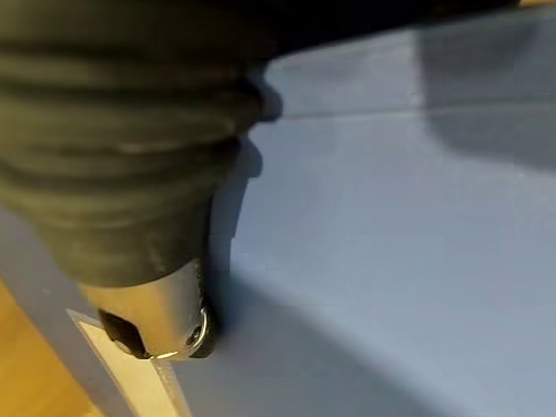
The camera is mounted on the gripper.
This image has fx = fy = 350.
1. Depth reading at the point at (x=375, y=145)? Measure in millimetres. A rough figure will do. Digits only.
79
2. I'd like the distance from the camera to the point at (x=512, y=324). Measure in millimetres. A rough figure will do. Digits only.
86
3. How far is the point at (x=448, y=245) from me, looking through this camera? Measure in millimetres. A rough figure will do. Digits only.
83
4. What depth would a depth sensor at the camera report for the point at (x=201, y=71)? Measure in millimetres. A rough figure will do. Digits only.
82
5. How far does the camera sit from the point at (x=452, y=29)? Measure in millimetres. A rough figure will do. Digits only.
66
